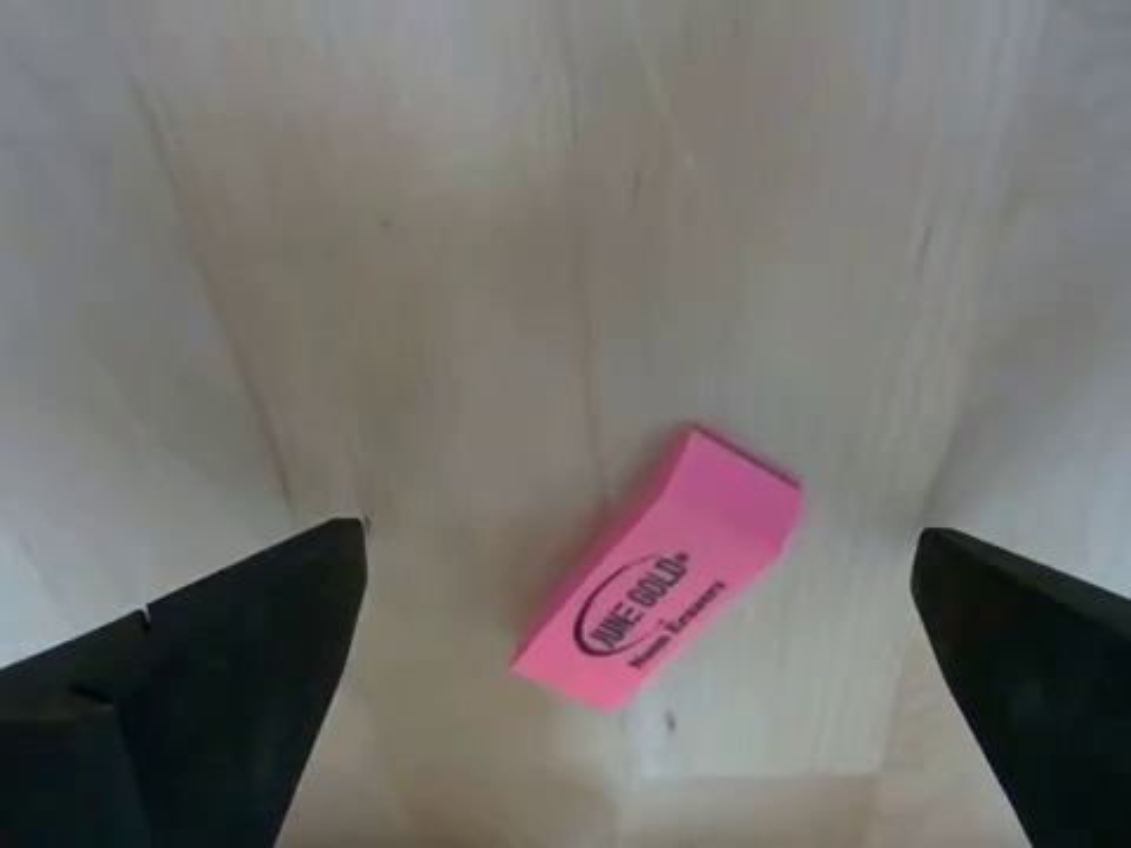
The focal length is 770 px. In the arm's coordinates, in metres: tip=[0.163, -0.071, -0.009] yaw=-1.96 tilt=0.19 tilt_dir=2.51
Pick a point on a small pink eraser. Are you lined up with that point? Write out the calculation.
Small pink eraser: at (653, 597)
Going straight down, the gripper lands at: (642, 564)
Error right in the image ≈ 0.001 m
Error up in the image ≈ -0.006 m
Image right, in the arm's axes = (cos(yaw), sin(yaw)) = (cos(-1.96), sin(-1.96)) = (-0.379, -0.925)
Image up, in the arm's axes = (-sin(yaw), cos(yaw)) = (0.925, -0.379)
Move = error right · image right + error up · image up = 0.001 · (-0.379, -0.925) + (-0.006) · (0.925, -0.379) = (-0.006, 0.001) m
Goal = tip + move = (0.163, -0.071) + (-0.006, 0.001) = (0.157, -0.070) m
Distance to move = √((-0.006)² + 0.001²) = 0.006 m
Lined up (within 0.02 m)? 0.006 < 0.02, so yes
